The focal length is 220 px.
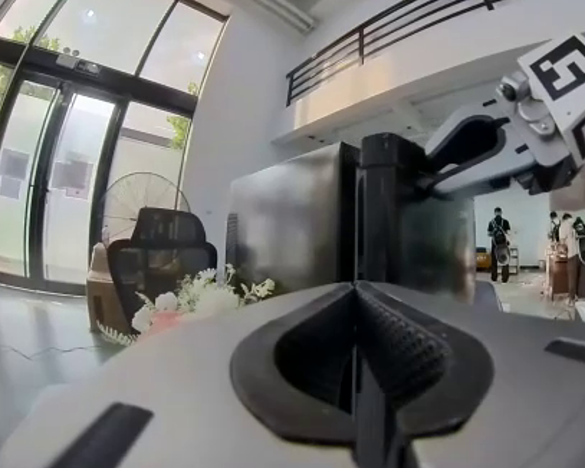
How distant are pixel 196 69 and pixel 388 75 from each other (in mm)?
2907

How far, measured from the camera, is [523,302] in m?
2.419

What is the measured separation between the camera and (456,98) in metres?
1.717

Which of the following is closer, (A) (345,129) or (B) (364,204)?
(B) (364,204)

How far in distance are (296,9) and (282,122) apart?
2.308 meters

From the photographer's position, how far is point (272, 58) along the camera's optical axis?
10.259ft

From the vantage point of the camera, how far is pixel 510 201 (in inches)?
153.36

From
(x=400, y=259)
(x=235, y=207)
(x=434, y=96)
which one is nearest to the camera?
(x=400, y=259)

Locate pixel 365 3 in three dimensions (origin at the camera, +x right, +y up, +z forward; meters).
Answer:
(0.875, 3.427, 1.952)

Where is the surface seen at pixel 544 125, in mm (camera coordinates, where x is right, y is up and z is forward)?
(194, 74, 81)

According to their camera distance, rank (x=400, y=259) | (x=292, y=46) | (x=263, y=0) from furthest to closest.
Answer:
(x=292, y=46) > (x=263, y=0) > (x=400, y=259)

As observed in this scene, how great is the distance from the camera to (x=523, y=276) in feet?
11.394

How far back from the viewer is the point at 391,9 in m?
1.508

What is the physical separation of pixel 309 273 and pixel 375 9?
361.6 cm

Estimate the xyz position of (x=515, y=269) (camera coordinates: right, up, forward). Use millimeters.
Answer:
(5732, -1381, 3990)

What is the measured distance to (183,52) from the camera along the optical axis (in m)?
2.560

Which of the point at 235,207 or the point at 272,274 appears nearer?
the point at 272,274

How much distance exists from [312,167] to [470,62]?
1.882 m

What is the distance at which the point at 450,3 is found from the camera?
3.155 ft

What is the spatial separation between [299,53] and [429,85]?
124.85 inches

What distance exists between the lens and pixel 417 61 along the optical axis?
127.5 centimetres

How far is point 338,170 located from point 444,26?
2.269 meters

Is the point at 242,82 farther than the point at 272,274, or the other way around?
the point at 242,82
